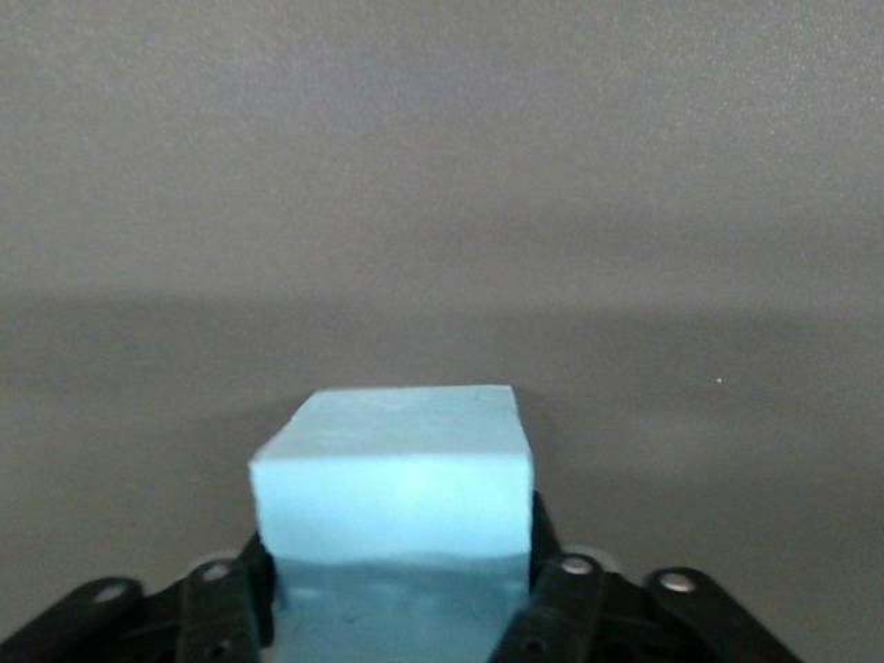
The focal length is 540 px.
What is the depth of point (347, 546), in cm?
12.2
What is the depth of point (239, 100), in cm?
15.5
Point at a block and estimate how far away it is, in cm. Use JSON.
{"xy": [394, 491], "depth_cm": 11.8}
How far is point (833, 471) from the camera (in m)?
0.18
